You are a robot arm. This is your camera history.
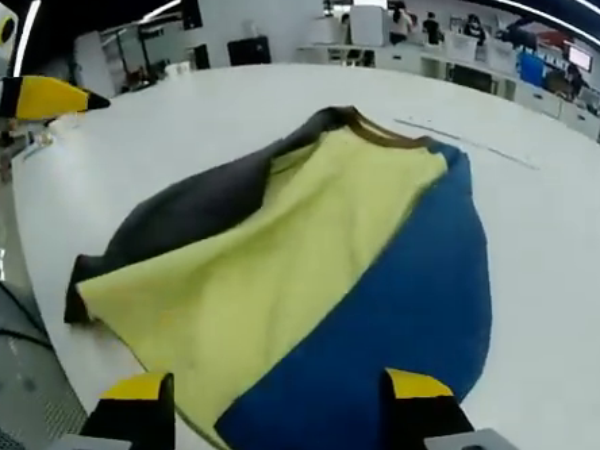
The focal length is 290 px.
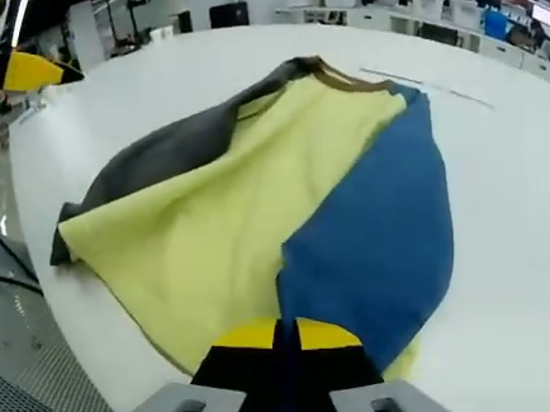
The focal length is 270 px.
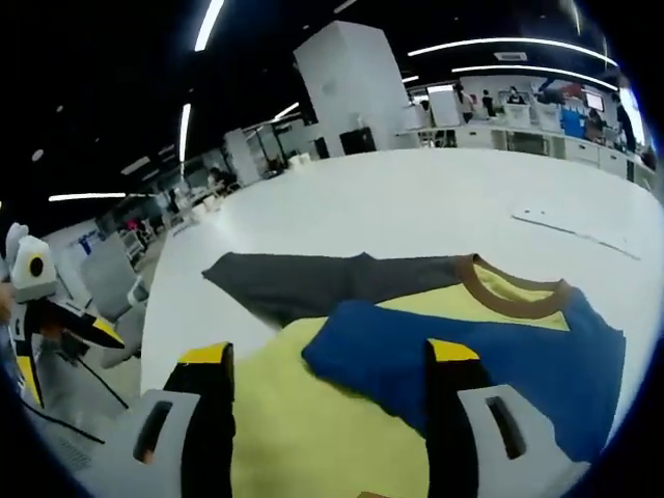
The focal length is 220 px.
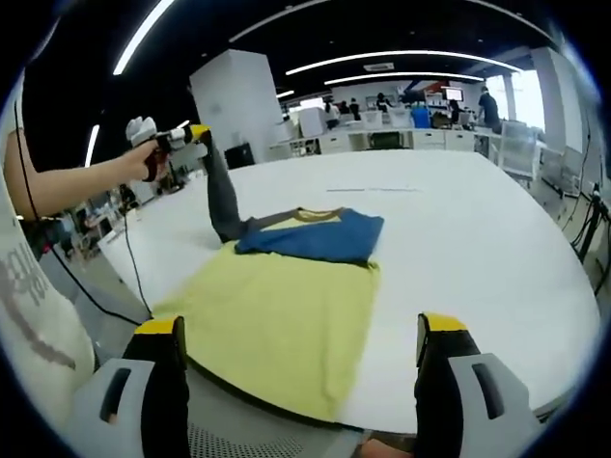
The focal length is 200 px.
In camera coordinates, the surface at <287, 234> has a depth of 45.3 cm.
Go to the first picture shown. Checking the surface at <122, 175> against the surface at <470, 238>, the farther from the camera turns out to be the surface at <122, 175>.
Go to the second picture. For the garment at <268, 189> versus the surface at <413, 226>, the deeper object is the garment at <268, 189>.
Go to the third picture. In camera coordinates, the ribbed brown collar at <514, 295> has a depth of 14.8 cm.
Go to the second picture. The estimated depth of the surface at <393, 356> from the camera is 11.3 cm.
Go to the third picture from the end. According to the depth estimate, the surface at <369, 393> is 6.2 cm from the camera.
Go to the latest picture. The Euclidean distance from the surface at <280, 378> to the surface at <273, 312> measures 10.4 cm.
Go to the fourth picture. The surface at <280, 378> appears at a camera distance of 18.4 cm.
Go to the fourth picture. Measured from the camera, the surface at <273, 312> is 27.5 cm away.
